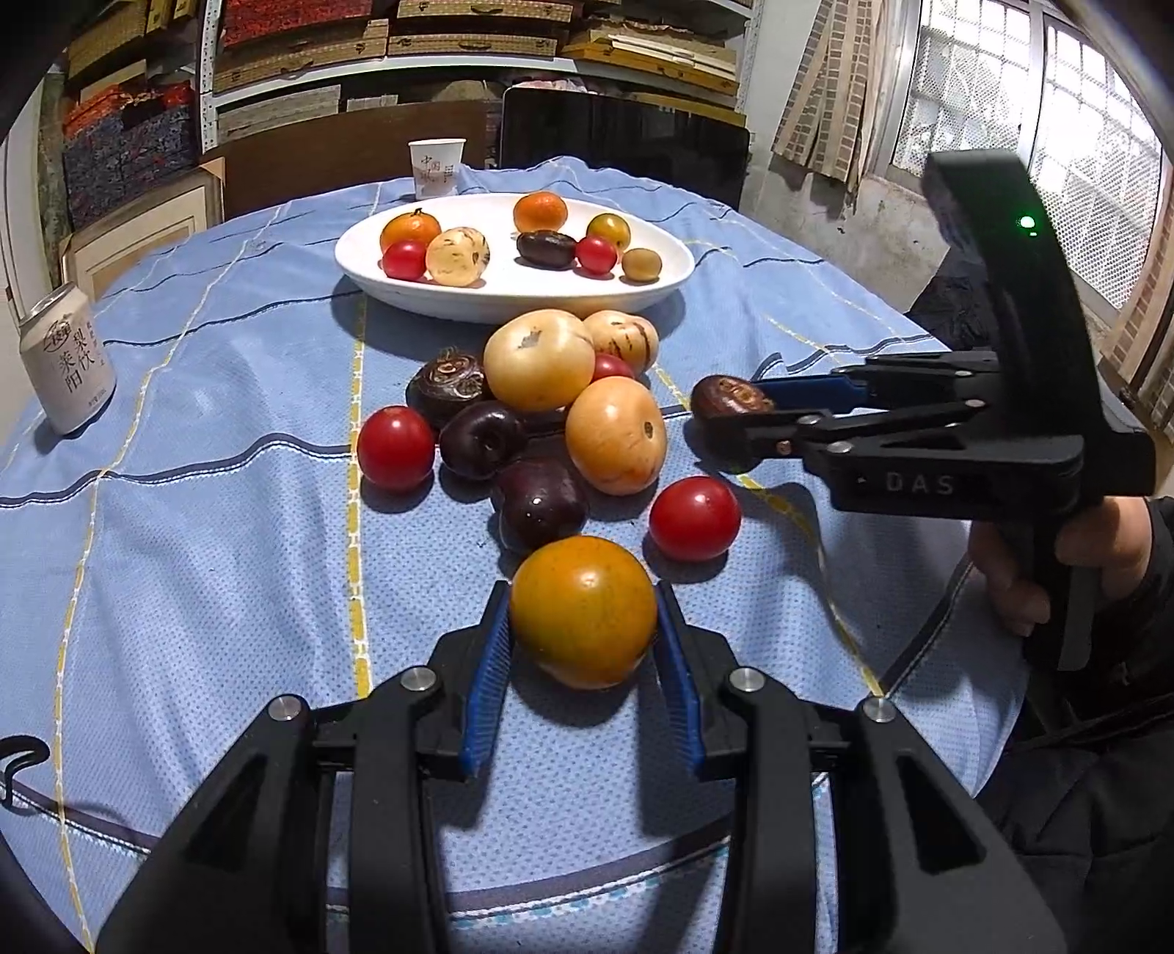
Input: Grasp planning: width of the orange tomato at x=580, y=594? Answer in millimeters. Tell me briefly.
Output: To grasp the orange tomato at x=580, y=594, the gripper must open about 37 mm.
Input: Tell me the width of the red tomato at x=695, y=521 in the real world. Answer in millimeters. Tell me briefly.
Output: From the image, the width of the red tomato at x=695, y=521 is estimated at 31 mm.
